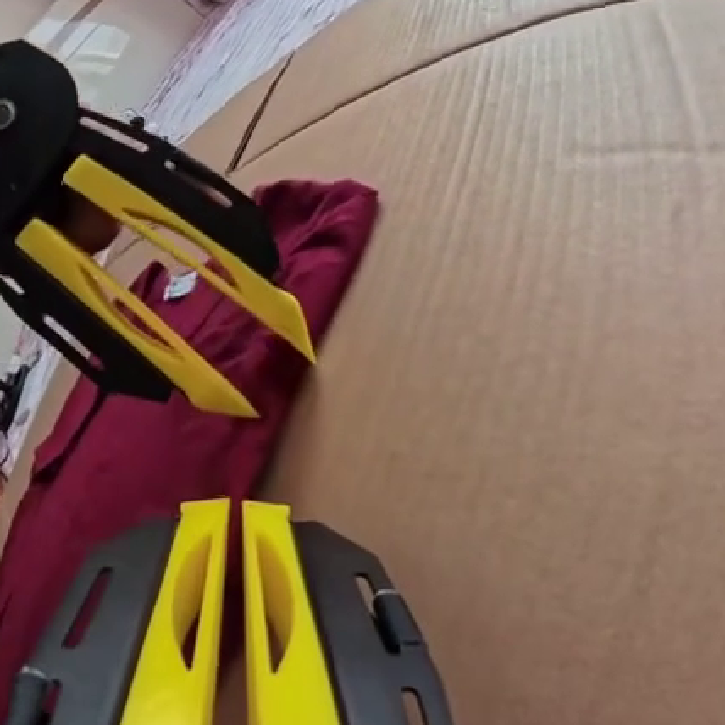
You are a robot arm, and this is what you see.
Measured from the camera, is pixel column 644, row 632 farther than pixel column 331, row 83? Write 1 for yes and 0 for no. 0
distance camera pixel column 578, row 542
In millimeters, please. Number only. 174
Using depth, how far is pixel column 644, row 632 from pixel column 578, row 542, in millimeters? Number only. 44
